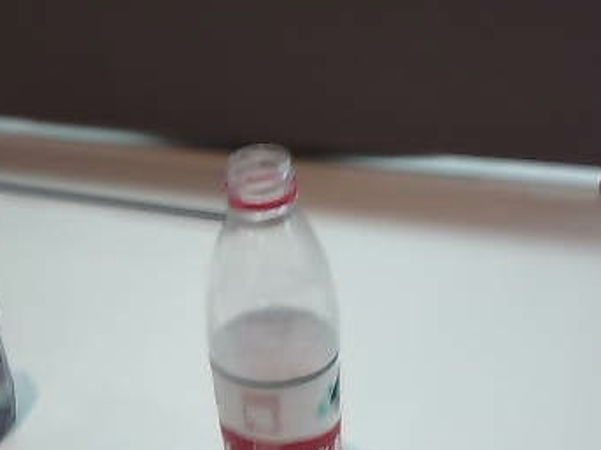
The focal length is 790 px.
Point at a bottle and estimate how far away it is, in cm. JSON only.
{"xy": [272, 298], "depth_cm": 35.4}
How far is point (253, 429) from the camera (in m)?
0.40
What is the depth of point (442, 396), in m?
0.54
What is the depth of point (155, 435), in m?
0.55
